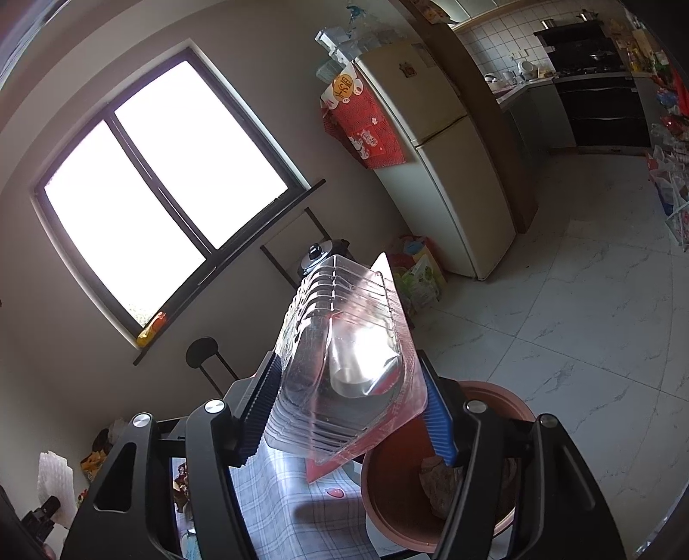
Along the optical axis, the point at (189, 370) is offset behind the point at (424, 138) by 0.305 m.
Taking depth into account, the point at (189, 370) and the reddish-brown basin near (388, 496) are 1.449 m apart.
The reddish-brown basin near (388, 496) sits 0.314 m from the camera.
In camera coordinates, the fridge near (448, 172) has a depth of 1.132 m.
The point at (224, 104) lies at a distance from the fridge near (448, 172) of about 1.433 m.
